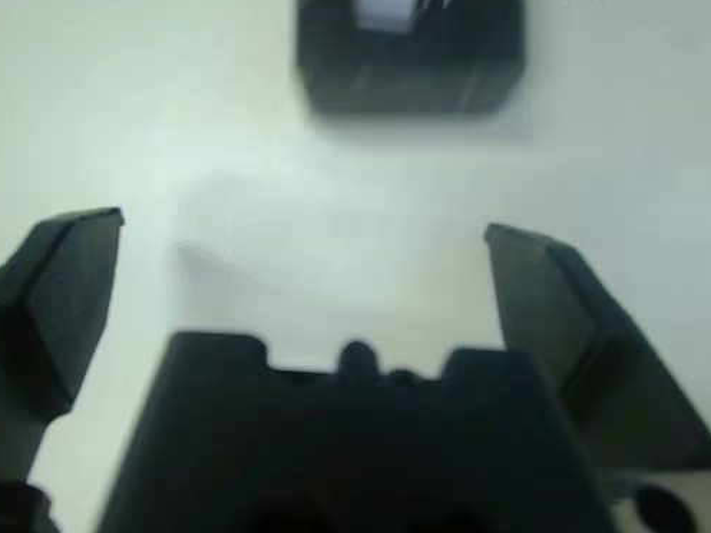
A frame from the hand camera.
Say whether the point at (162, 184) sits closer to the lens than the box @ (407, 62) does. No.
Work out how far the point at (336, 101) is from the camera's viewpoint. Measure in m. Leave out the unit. 0.128
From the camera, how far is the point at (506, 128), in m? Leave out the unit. 0.134
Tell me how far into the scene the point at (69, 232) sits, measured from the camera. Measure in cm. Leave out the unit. 8.1
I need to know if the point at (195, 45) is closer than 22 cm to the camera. Yes.
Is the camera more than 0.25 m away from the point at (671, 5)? No.
